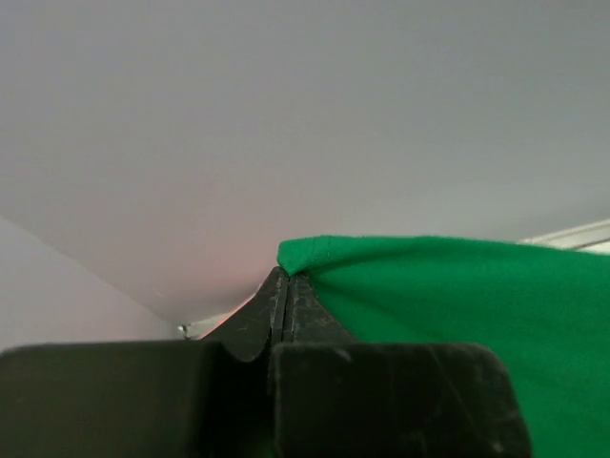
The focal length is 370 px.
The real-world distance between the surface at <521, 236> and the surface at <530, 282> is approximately 461 millimeters.
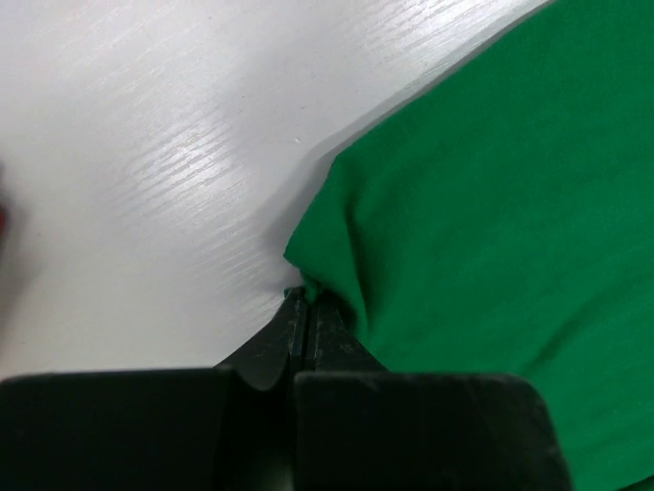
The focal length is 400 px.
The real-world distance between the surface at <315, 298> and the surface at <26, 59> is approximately 111 millimeters.
